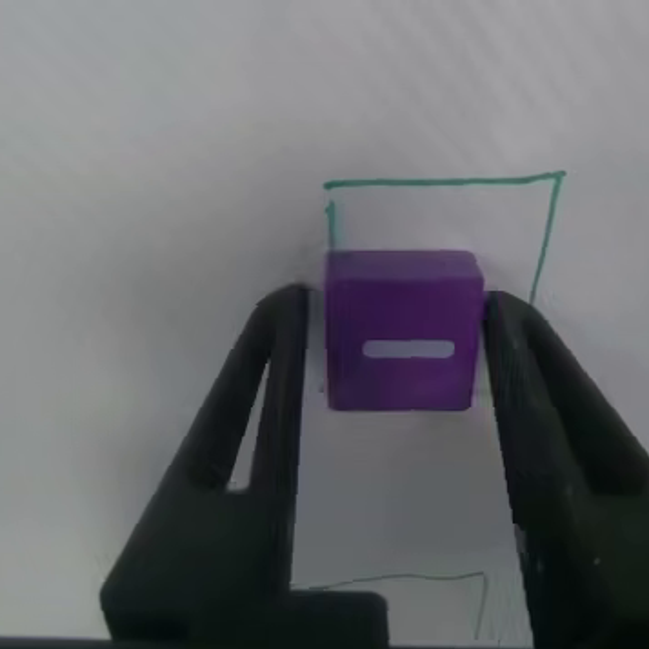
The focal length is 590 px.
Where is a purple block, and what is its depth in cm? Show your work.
Position in the image: (402, 293)
Edge pixels: (404, 251), (404, 409)
Size in the image = 409 - 251 = 158 px
Physical size ≈ 3.2 cm
Depth = focal length · physical size / size in the image = 590 · 3.2 / 158 = 11.9 cm
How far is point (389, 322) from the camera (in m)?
0.113
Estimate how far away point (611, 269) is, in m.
0.124
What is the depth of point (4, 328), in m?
0.130
